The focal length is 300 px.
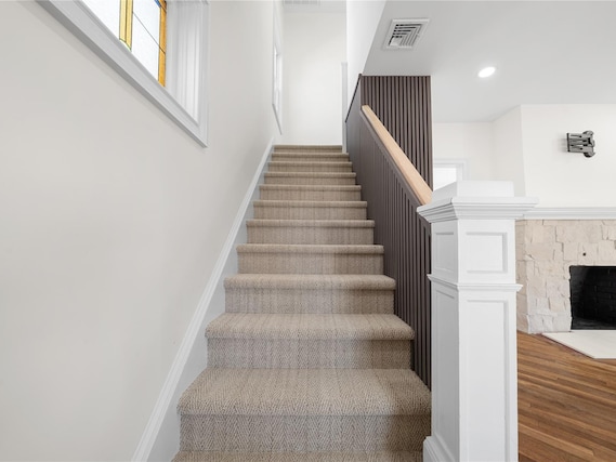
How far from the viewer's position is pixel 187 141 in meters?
1.26

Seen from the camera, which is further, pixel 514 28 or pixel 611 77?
pixel 611 77

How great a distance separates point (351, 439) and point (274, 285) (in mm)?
772

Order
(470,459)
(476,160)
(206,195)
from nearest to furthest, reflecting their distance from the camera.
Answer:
1. (470,459)
2. (206,195)
3. (476,160)

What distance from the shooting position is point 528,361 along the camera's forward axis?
7.06 feet

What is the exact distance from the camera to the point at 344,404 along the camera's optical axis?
1.05 m

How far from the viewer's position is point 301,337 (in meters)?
1.32

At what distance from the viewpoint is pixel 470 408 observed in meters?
0.80

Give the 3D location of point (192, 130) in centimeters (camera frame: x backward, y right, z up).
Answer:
(-126, -48, 42)

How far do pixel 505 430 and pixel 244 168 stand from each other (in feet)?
6.65

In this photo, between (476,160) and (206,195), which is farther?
(476,160)

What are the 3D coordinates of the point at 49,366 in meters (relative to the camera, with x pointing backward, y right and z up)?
(-0.62, -0.52, -0.27)

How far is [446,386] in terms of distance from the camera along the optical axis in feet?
2.88

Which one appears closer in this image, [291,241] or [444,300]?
[444,300]

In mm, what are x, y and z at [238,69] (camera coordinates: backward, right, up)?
(-2089, -477, 1119)

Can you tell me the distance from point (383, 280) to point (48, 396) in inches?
53.3

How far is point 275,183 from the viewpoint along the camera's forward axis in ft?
9.67

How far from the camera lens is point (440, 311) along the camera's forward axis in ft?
3.06

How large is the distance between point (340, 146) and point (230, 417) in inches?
135

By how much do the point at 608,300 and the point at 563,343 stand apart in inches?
56.0

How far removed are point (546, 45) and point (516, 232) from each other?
1723 millimetres

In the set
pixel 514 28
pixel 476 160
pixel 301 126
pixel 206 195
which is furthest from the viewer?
pixel 301 126

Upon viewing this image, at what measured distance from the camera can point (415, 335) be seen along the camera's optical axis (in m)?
1.27
